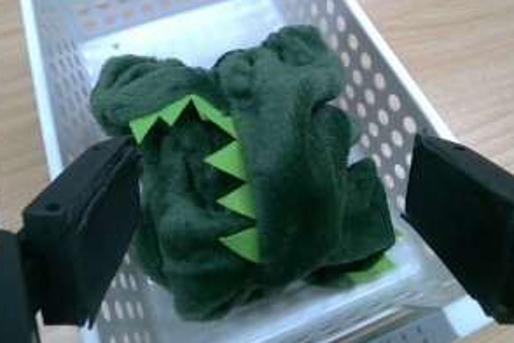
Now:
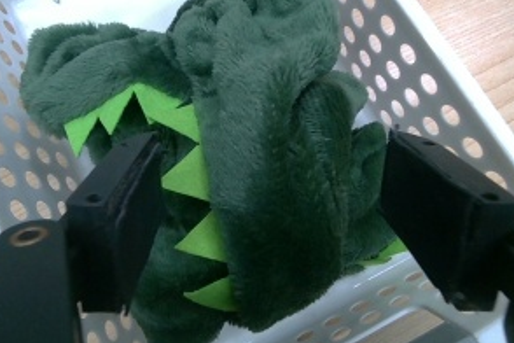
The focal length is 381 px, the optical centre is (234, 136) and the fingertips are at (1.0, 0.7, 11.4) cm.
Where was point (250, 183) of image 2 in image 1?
[281, 150]
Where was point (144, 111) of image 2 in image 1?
[199, 111]
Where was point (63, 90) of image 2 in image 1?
[133, 95]
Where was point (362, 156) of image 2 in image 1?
[357, 178]
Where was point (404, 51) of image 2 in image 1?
[392, 100]
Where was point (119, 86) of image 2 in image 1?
[179, 95]
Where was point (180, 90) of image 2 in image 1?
[223, 105]
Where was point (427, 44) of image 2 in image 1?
[409, 94]
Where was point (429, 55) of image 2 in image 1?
[410, 102]
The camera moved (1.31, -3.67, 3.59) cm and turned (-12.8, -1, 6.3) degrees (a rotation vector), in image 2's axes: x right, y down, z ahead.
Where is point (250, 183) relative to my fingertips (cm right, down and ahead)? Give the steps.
Same point in image 1: (281, 150)
Lens distortion: small
Without the rotation = (281, 150) rotated by (12.8, 1, -6.3) degrees = (285, 58)
Shift in y = 58 - 183 = -125 px
Pixels from centre = 58 - 136 = -78 px
Depth = (focal length × move down - pixels from centre × move ahead) / shift = (381 × (-3.67) - (-78) × 3.59) / (-125) = (-1398.27 - (-280.02)) / (-125) = -1118.25 / (-125) = 8.9 cm
Right of the camera = (x - centre x) × depth / focal length = (250 - 234) × 8.9 / 381 = 0.4 cm
Down from the camera = (y - centre y) × depth / focal length = (183 - 136) × 8.9 / 381 = 1.1 cm
From the fingertips = (right, down, depth) - fingertips = (0.4, 1.1, 8.9) - (1.0, 0.7, 11.4) = (-0.6, 0.4, -2.5) cm
Between the fingers? yes
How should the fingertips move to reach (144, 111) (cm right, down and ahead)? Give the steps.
Same point in image 1: (199, 111)
Lens distortion: small
Without the rotation = (199, 111) rotated by (12.8, 1, -6.3) degrees = (197, 27)
Shift in y = 27 - 111 = -84 px
Pixels from centre = 27 - 136 = -109 px
Depth = (focal length × move down - pixels from centre × move ahead) / shift = (381 × (-3.67) - (-109) × 3.59) / (-84) = (-1398.27 - (-391.31)) / (-84) = -1006.96 / (-84) = 12.0 cm
Right of the camera = (x - centre x) × depth / focal length = (144 - 234) × 12.0 / 381 = -2.8 cm
Down from the camera = (y - centre y) × depth / focal length = (111 - 136) × 12.0 / 381 = -0.8 cm
From the fingertips = (right, down, depth) - fingertips = (-2.8, -0.8, 12.0) - (1.0, 0.7, 11.4) = (-3.8, -1.5, 0.6) cm
Between the fingers? maybe
